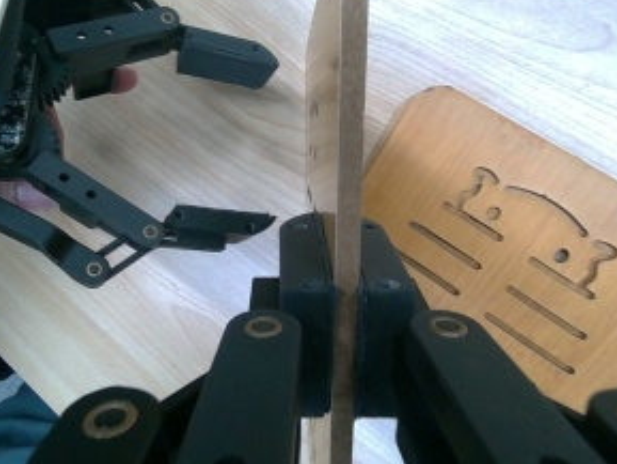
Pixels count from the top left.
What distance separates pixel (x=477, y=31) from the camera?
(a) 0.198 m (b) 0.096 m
(a)
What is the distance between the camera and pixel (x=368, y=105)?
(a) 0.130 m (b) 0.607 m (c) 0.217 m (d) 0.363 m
(c)
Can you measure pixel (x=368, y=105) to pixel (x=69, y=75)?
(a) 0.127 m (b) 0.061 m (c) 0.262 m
(a)
